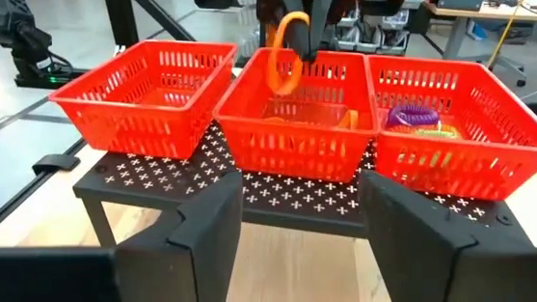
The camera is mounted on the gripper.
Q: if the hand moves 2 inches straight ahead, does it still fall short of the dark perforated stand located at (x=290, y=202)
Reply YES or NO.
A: YES
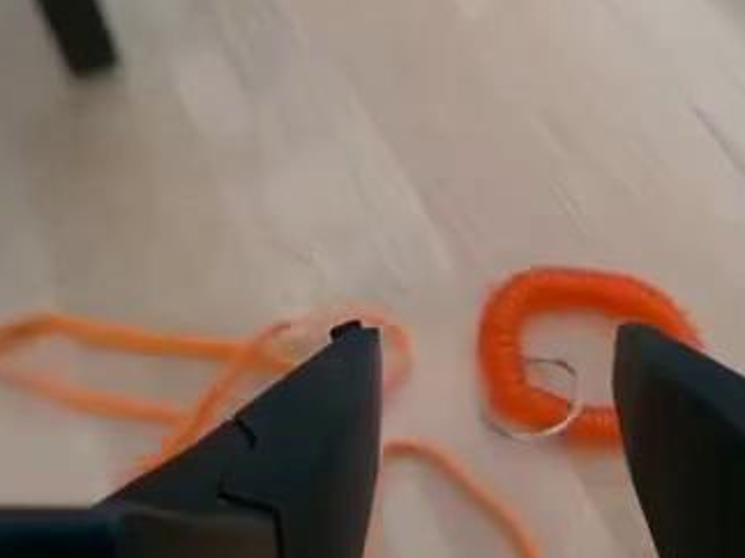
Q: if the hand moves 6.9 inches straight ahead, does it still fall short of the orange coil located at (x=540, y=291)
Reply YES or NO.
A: NO
